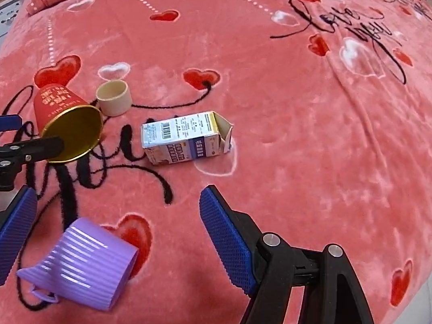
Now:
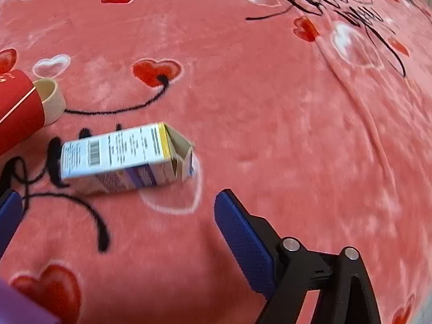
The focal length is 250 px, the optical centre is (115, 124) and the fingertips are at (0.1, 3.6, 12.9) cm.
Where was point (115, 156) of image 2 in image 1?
[181, 132]
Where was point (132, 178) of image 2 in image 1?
[191, 149]
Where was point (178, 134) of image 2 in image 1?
[223, 119]
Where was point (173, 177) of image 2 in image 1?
[217, 151]
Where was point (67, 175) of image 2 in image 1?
[147, 145]
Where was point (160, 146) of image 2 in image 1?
[211, 126]
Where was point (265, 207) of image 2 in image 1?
[281, 173]
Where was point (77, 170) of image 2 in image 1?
[154, 141]
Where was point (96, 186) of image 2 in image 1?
[164, 156]
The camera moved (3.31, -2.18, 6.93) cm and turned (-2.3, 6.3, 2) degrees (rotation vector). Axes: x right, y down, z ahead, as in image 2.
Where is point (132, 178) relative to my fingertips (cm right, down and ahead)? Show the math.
Match in image 1: (191, 149)
Lens distortion: small
Without the rotation = (191, 149) rotated by (2.3, -6.3, -2) degrees = (162, 136)
Disparity in y = 136 - 178 = -42 px
Pixels from centre = 136 - 124 = 12 px
Depth = (focal length * move down - pixels from centre * move ahead) / disparity = (250 * (-2.18) - 12 * 6.93) / (-42) = (-545 - 83.16) / (-42) = -628.16 / (-42) = 15.0 cm
Right of the camera = (x - centre x) * depth / focal length = (132 - 115) * 15.0 / 250 = 1.0 cm
Down from the camera = (y - centre y) * depth / focal length = (178 - 124) * 15.0 / 250 = 3.2 cm
Offset = (right, down, depth) - fingertips = (1.0, 3.2, 15.0) - (0.1, 3.6, 12.9) = (0.9, -0.4, 2.1) cm
Would closing now pinch that exact spot? no
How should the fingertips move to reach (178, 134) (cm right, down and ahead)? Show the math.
Match in image 1: (223, 119)
Lens distortion: small
Without the rotation = (223, 119) rotated by (2.3, -6.3, -2) degrees = (192, 106)
Disparity in y = 106 - 134 = -28 px
Pixels from centre = 106 - 124 = -18 px
Depth = (focal length * move down - pixels from centre * move ahead) / disparity = (250 * (-2.18) - (-18) * 6.93) / (-28) = (-545 - (-124.74)) / (-28) = -420.26 / (-28) = 15.0 cm
Right of the camera ~ 3.9 cm
Down from the camera ~ 0.7 cm
Offset = (right, down, depth) - fingertips = (3.9, 0.7, 15.0) - (0.1, 3.6, 12.9) = (3.8, -2.9, 2.1) cm
Would closing now pinch that exact spot? no
